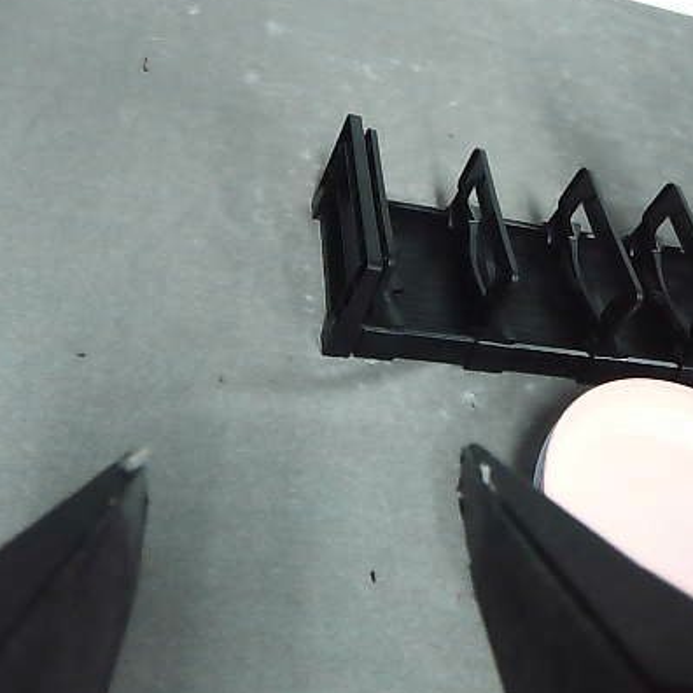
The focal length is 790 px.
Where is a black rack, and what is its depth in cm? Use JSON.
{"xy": [464, 286], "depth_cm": 49.4}
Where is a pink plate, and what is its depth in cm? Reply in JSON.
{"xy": [671, 473], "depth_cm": 45.2}
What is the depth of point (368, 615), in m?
0.36
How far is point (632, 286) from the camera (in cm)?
45.2
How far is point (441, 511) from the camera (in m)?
0.40
